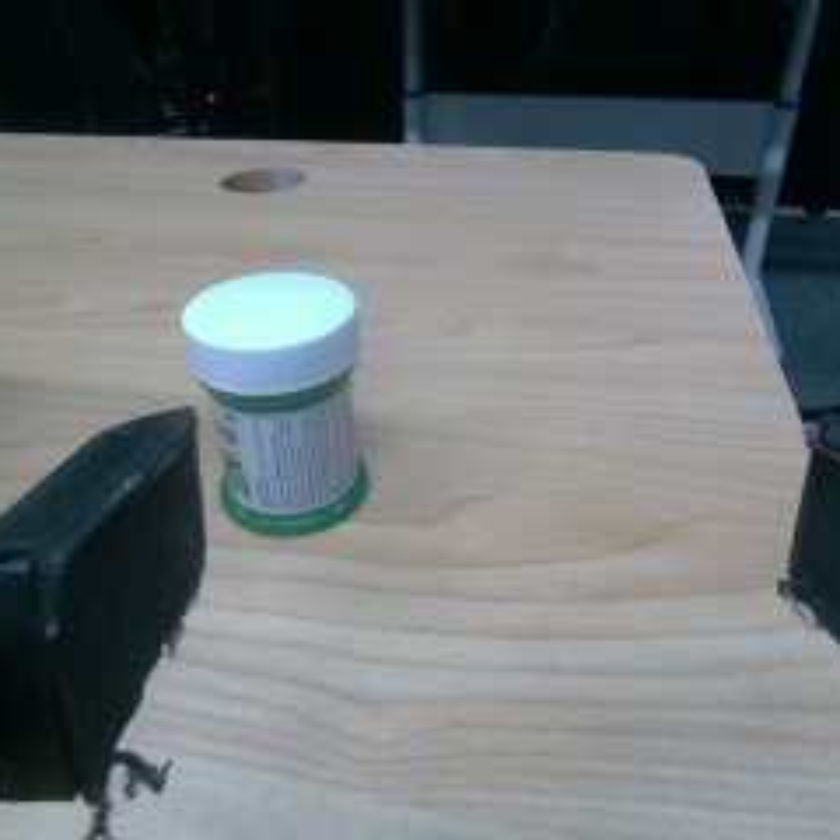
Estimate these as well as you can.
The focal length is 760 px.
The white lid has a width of 37 millimetres.
